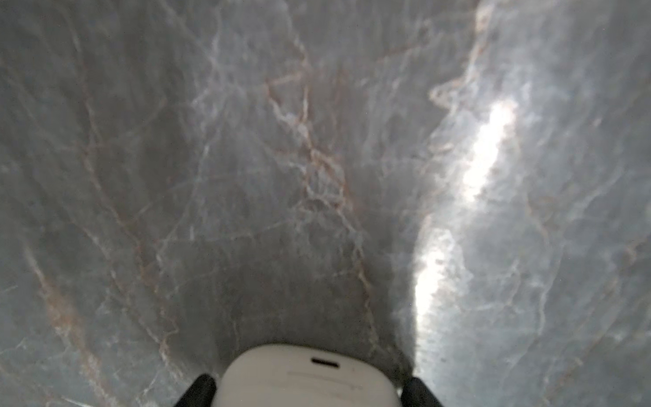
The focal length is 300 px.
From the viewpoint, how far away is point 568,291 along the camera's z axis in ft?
0.261

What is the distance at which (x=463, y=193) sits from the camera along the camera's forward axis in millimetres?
69

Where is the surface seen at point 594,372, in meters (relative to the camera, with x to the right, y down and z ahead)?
(0.081, 0.048, 0.092)

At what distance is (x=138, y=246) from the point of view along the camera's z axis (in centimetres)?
7.7

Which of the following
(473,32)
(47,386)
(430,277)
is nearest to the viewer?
(473,32)

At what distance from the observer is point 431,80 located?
6.0cm

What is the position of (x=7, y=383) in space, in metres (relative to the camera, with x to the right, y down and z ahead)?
(-0.122, 0.064, 0.103)

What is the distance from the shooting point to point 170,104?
0.063 m

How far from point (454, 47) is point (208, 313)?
88 mm

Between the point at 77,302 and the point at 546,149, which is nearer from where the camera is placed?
the point at 546,149

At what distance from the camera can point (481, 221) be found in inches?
2.83

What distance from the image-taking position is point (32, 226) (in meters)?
0.075

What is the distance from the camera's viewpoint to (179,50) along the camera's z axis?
0.192 feet

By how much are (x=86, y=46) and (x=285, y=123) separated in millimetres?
42

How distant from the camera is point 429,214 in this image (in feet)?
0.234

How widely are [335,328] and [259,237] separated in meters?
0.035

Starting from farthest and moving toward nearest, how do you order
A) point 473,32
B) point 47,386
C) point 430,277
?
point 47,386 > point 430,277 > point 473,32

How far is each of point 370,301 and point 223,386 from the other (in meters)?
0.045

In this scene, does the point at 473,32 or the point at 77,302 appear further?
the point at 77,302

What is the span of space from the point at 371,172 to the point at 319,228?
18mm

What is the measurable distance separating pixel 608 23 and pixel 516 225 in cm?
3.8

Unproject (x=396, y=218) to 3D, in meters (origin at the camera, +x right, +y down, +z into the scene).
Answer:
(0.017, 0.004, 0.072)

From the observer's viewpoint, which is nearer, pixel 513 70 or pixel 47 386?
pixel 513 70
